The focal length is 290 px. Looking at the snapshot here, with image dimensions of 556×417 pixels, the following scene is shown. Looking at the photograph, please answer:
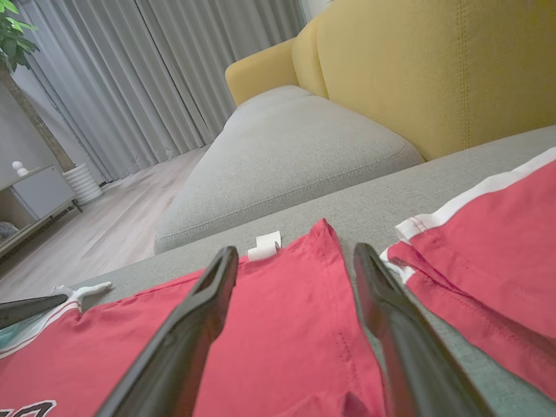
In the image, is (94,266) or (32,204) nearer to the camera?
(94,266)

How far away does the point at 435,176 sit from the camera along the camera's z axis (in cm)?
30.1

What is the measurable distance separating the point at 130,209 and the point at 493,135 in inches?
91.74

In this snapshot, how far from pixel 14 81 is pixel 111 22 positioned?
113.0 centimetres

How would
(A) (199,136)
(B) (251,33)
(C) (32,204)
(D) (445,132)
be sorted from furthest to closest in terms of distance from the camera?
(A) (199,136)
(B) (251,33)
(C) (32,204)
(D) (445,132)

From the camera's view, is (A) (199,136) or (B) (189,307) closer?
(B) (189,307)

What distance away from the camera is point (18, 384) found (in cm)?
21.9

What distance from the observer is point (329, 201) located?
34.1cm

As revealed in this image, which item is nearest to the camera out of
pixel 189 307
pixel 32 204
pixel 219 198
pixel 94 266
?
pixel 189 307

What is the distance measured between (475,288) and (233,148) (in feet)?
2.471

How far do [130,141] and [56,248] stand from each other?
6.534 feet

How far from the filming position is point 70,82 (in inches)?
132.72

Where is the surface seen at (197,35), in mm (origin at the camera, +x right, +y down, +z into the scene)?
(-875, -1874, 3262)

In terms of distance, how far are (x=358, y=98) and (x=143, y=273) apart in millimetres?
813

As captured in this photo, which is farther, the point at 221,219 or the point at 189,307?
the point at 221,219

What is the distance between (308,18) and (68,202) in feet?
9.620

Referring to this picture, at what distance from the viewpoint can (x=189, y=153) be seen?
3599mm

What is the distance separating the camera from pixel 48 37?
3188 millimetres

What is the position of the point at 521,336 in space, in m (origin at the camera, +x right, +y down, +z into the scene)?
(0.114, 0.059, 0.120)

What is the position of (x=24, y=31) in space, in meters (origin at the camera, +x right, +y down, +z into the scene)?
(-2.406, -1.678, 2.801)

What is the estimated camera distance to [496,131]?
0.430 metres

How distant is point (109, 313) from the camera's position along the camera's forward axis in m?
0.256

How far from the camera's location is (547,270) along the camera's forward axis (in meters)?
0.123
